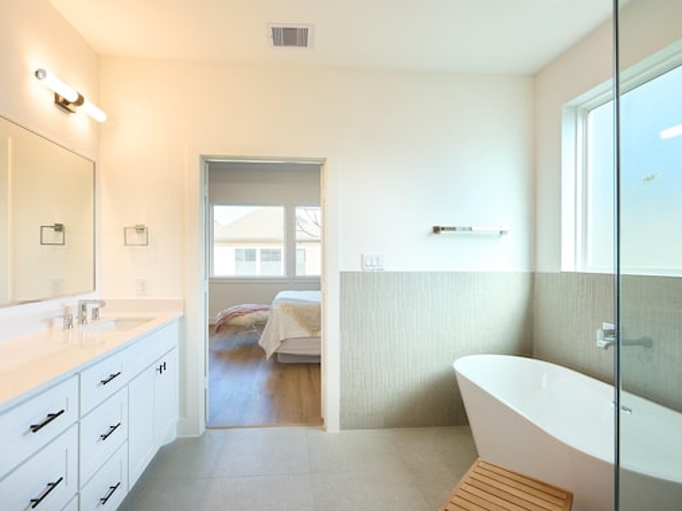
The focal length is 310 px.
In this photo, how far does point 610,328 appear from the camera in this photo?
1913 millimetres

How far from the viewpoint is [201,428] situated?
207cm

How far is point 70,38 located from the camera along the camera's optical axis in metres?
1.76

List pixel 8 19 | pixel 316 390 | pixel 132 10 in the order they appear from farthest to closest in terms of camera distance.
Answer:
pixel 316 390
pixel 132 10
pixel 8 19

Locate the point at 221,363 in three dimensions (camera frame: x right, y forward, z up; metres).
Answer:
(-1.43, 3.52, -1.28)

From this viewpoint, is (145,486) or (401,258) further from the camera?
(401,258)

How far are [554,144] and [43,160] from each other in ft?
10.6

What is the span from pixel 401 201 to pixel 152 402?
2052 millimetres

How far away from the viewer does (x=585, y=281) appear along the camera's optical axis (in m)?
2.12

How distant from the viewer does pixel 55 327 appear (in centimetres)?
158

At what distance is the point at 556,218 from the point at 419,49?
1506mm

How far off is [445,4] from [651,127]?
46.1 inches

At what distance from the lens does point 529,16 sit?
1.90m

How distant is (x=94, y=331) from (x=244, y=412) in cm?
128

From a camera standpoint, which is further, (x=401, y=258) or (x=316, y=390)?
(x=316, y=390)

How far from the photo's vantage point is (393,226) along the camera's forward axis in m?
2.32

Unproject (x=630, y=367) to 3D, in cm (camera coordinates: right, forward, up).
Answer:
(106, 122, -42)

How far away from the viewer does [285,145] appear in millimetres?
2172

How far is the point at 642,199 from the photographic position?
1378 mm

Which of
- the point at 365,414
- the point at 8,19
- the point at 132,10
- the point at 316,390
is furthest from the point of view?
the point at 316,390

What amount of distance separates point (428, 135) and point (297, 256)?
151 inches

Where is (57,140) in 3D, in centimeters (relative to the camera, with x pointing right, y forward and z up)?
(-163, 166, 66)
